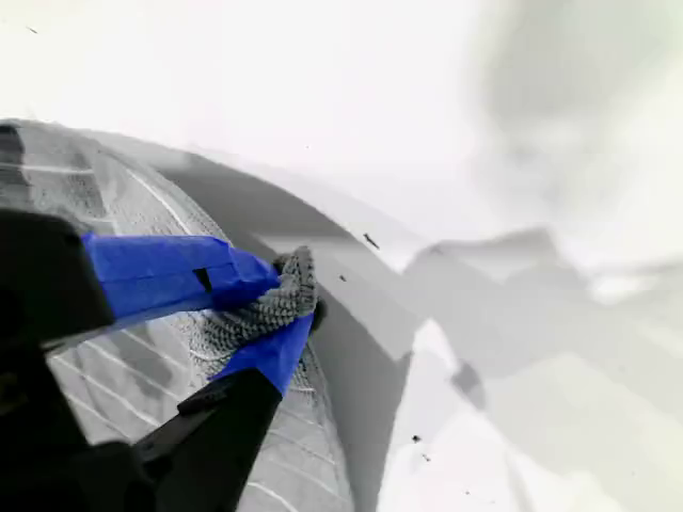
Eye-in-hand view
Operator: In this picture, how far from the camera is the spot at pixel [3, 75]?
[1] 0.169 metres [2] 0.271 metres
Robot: 2
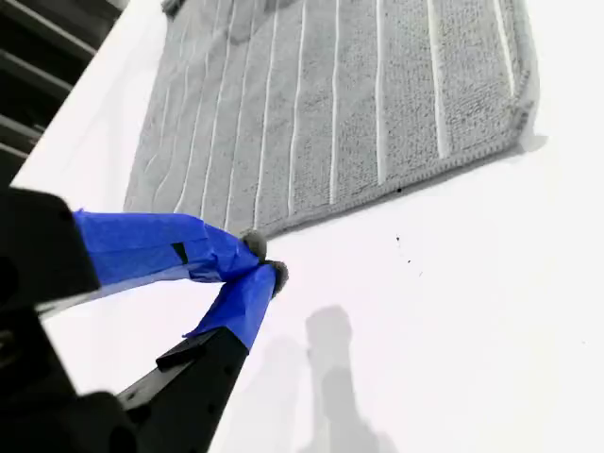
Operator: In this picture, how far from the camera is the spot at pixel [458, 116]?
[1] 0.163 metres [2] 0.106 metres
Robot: 1
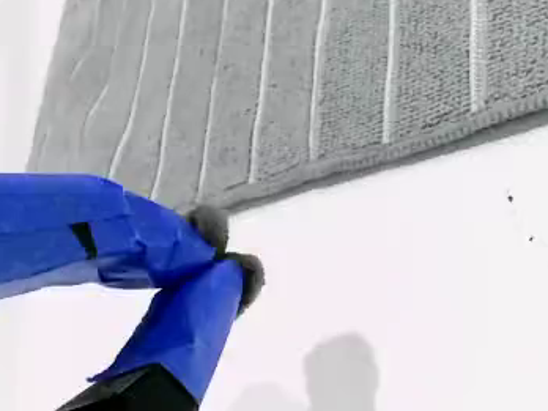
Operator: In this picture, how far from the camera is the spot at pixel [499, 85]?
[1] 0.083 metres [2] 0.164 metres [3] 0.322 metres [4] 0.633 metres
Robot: 2
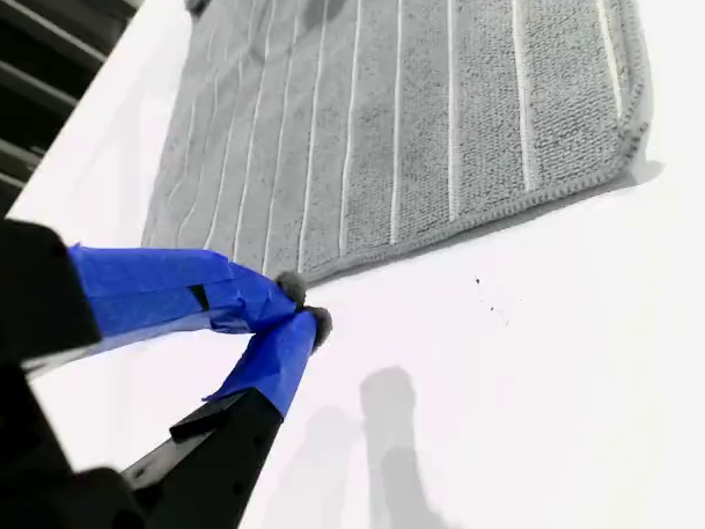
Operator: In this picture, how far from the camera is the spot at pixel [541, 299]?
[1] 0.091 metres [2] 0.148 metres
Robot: 2
